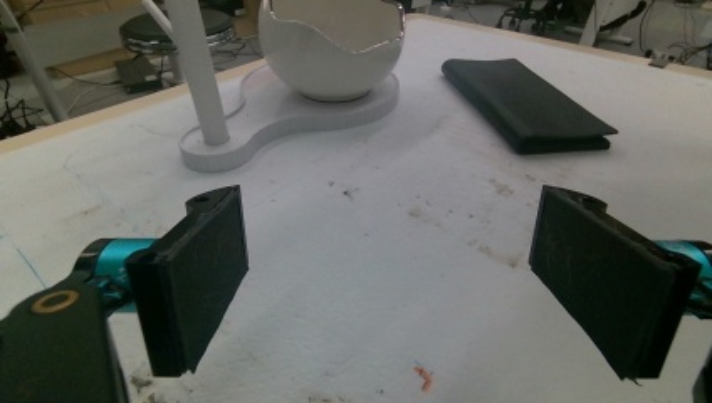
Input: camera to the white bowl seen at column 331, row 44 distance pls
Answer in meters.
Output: 0.291 m from the camera.
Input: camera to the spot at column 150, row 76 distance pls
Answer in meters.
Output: 1.872 m from the camera.
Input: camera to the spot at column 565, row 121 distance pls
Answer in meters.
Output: 0.321 m from the camera.
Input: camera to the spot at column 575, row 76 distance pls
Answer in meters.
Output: 0.459 m from the camera.
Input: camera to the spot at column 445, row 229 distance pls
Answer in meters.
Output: 0.239 m from the camera.
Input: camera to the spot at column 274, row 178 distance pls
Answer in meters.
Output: 0.277 m from the camera.
